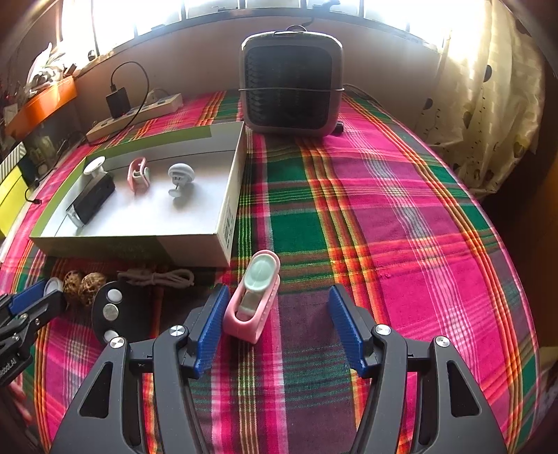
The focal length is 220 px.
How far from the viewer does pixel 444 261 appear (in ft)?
0.437

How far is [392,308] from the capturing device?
11.5 centimetres

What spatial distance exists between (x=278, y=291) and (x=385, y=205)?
12.0 centimetres

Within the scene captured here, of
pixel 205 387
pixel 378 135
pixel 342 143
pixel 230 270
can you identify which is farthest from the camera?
pixel 378 135

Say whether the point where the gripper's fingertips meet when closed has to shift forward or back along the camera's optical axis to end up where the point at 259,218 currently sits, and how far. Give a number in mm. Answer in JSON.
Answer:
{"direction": "forward", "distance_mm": 33}

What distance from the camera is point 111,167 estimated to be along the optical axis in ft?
0.711

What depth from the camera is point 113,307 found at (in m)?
0.091

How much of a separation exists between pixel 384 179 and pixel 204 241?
7.08 inches

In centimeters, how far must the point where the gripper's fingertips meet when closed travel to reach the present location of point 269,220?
5.6

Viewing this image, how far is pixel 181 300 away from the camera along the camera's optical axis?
0.121 metres

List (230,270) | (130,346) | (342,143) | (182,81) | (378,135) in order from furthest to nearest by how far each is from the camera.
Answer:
1. (182,81)
2. (378,135)
3. (342,143)
4. (230,270)
5. (130,346)

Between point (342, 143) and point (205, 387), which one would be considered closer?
point (205, 387)

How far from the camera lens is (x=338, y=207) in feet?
0.554

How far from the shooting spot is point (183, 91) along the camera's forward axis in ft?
1.350

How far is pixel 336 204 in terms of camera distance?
0.171 m

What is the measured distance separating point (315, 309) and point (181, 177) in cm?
15.1

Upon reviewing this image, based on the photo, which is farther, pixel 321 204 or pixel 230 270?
pixel 321 204

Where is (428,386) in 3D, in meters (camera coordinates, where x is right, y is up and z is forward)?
(0.053, -0.053, 0.046)

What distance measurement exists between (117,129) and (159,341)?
1.625 ft

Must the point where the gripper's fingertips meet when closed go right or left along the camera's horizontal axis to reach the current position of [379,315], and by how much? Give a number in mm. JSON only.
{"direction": "right", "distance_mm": 60}

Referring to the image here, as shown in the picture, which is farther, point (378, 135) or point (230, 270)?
point (378, 135)

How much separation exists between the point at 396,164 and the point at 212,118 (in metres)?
0.272

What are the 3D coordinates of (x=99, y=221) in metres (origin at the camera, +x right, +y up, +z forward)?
(-0.182, 0.013, 0.164)

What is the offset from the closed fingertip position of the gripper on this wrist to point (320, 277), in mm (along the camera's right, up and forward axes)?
(26, 9, 2)

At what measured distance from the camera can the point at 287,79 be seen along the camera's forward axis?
0.599 feet

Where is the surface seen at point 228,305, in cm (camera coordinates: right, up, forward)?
(-2.5, -3.6, 10.5)

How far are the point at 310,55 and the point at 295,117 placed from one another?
7.5 centimetres
